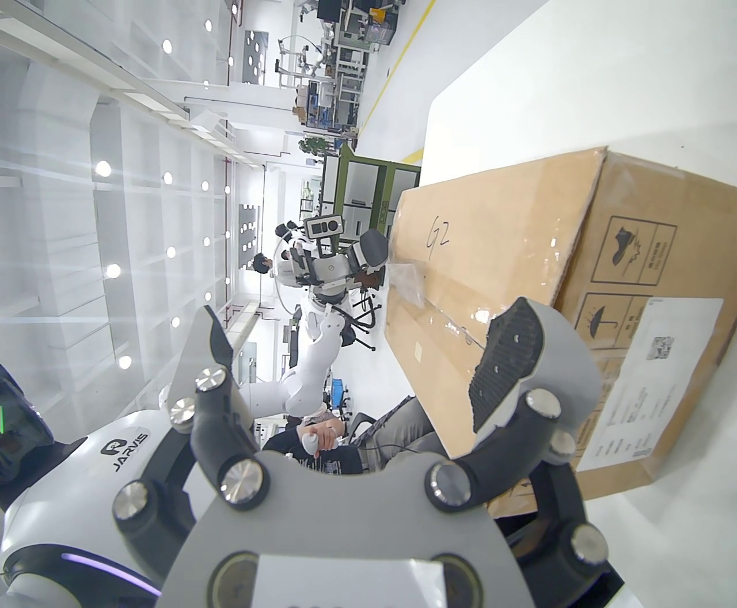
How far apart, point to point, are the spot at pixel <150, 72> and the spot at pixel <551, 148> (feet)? They're about 20.4 feet apart.
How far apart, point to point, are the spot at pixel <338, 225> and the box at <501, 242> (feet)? They're about 1.1 feet apart.
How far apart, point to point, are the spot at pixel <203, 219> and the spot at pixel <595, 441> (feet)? They're about 23.2 feet apart.
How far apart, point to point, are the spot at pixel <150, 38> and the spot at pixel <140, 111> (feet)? They're about 3.7 feet apart.
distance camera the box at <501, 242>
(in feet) I'd estimate 0.6 feet.
